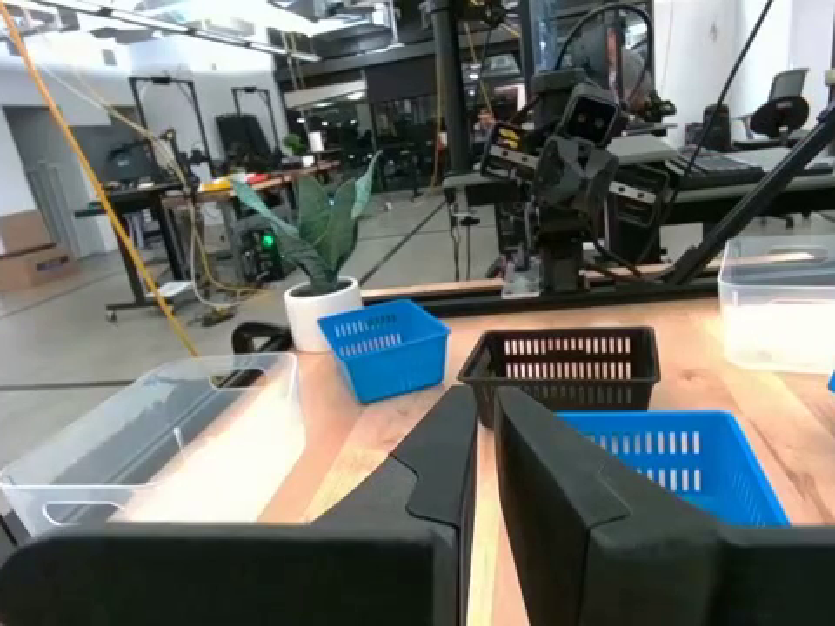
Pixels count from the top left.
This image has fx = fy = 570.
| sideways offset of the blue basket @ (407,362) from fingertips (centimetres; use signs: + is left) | 3 |
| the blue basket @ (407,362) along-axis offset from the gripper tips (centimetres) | 40 |
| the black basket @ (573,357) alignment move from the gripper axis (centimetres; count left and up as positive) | (-12, -16) |
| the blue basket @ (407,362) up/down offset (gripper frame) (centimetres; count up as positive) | -17 |
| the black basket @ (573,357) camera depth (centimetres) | 52 |
